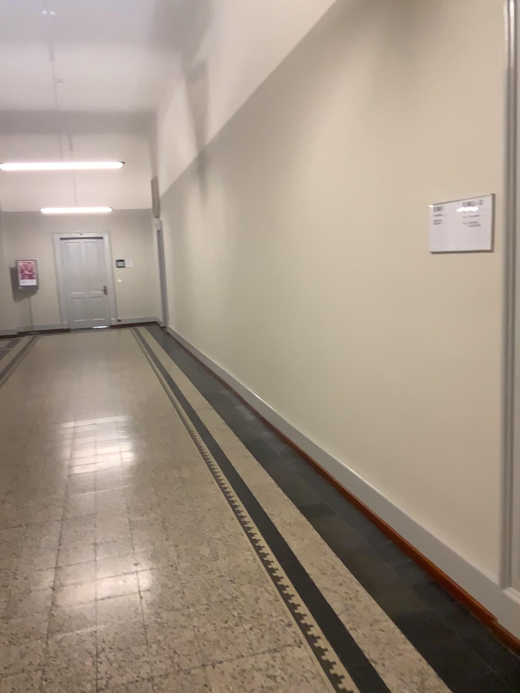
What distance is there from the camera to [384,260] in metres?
3.04

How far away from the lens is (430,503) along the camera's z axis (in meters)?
2.77

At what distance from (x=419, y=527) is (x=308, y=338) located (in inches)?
66.0

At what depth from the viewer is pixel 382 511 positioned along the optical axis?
128 inches

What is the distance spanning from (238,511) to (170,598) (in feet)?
3.17

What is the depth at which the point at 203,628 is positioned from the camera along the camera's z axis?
7.97ft

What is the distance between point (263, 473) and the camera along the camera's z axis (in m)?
4.14

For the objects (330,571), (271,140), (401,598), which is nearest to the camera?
(401,598)

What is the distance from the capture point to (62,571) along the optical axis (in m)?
2.92

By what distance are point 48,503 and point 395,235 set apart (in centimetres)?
276

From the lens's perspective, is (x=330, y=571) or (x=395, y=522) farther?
(x=395, y=522)

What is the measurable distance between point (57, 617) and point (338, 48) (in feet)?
11.0

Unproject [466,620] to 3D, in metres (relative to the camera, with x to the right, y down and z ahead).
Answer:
(0.86, 1.17, 2.39)

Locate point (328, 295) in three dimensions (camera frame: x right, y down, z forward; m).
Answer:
(0.46, -0.29, 3.79)

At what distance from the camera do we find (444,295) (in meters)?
2.55

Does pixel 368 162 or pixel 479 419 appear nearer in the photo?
pixel 479 419

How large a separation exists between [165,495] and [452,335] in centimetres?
225

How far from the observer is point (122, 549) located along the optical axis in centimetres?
312

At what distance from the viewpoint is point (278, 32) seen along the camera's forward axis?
13.8 feet

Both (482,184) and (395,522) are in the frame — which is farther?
(395,522)

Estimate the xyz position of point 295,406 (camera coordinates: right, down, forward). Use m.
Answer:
(0.29, 0.54, 4.57)

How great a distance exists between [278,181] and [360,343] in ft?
6.05

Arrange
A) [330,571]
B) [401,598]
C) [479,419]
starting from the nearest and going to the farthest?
1. [479,419]
2. [401,598]
3. [330,571]
